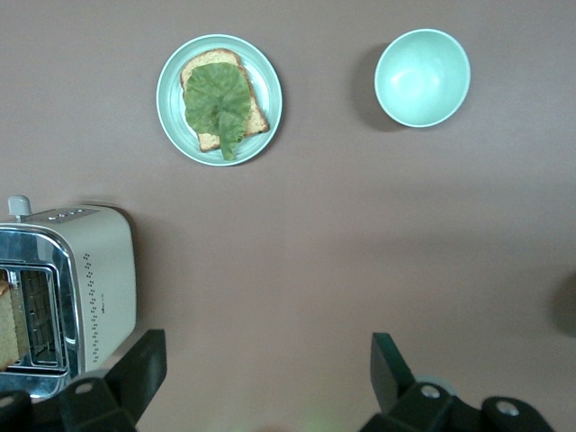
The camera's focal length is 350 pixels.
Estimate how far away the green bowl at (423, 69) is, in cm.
48.2
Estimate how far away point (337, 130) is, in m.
0.568
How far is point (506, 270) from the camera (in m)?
0.606
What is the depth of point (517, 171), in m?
0.571
